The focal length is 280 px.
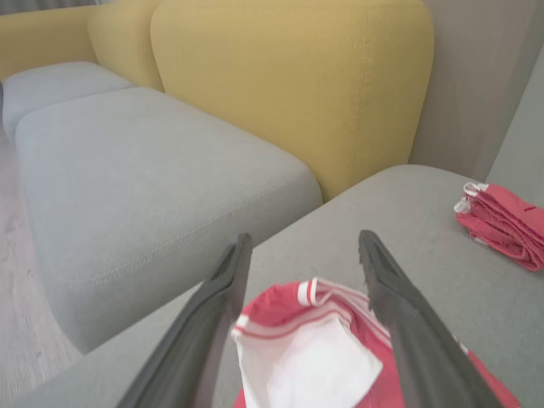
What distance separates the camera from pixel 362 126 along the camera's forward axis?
0.597 m

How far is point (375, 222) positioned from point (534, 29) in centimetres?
59.2

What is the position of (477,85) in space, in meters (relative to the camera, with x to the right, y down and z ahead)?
(0.496, -0.288, 0.616)

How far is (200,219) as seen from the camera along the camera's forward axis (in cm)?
52.0

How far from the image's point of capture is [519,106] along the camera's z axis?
74.9cm

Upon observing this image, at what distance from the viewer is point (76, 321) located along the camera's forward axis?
1.441 ft

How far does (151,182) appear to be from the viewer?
23.46 inches

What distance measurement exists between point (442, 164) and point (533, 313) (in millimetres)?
586

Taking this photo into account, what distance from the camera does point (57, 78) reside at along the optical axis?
5.527 ft

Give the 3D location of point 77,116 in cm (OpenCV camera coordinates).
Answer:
(-65.6, -29.6, 100.2)

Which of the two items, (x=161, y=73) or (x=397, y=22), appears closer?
(x=397, y=22)

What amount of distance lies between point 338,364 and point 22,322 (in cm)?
95.0

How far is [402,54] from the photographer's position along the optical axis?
560 millimetres

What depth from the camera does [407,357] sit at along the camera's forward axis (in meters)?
0.062

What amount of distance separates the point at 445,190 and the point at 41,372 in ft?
3.235

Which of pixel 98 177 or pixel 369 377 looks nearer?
pixel 369 377

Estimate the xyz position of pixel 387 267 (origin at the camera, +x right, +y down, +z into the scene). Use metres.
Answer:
(0.037, 0.020, 0.084)

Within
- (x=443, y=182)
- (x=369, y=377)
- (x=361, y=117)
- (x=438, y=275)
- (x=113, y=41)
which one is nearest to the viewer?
(x=369, y=377)

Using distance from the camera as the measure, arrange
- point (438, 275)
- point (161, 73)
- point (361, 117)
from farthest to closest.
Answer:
point (161, 73) > point (361, 117) > point (438, 275)

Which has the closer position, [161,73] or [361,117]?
[361,117]

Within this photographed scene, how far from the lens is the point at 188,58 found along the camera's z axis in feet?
3.491

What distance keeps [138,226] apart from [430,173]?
22.83 inches

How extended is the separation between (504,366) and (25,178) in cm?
101.4
